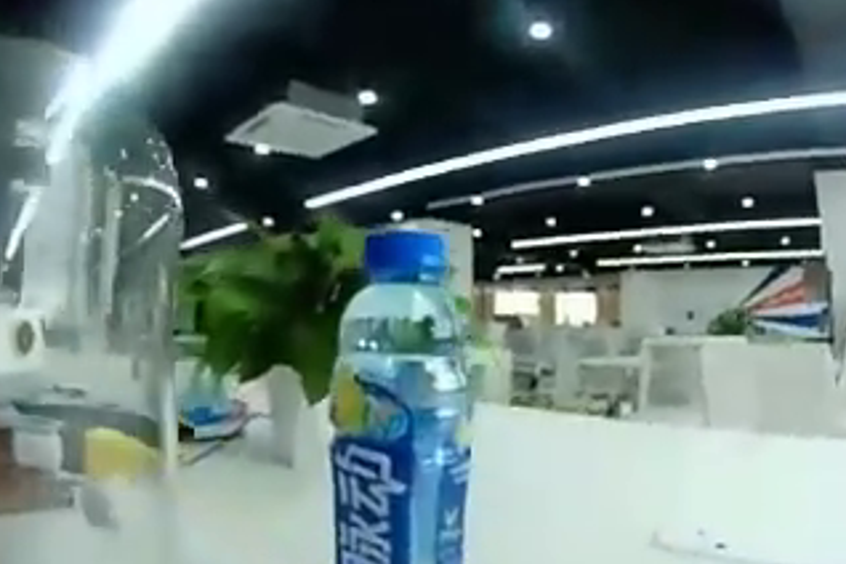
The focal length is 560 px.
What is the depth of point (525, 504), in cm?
55.1
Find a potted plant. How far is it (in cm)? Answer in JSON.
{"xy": [267, 315], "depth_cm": 58.9}
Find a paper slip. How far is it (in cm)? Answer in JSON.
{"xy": [812, 562], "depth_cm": 32.7}
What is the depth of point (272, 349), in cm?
62.2
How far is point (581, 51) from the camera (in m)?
3.081
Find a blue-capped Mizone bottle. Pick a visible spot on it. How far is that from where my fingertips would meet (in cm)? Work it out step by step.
Where the fingertips would meet: at (455, 561), depth ≈ 12.8 cm
Blue-capped Mizone bottle: at (403, 474), depth ≈ 24.5 cm
Ahead = object depth − fingertip depth = 24.5 − 12.8 = 11.7 cm
Right of the fingertips ≈ -1.4 cm
Down from the fingertips ≈ 0.8 cm
Straight-line distance = √(ahead² + right² + down²) = √(11.7² + (-1.4)² + 0.8²) = 11.8 cm
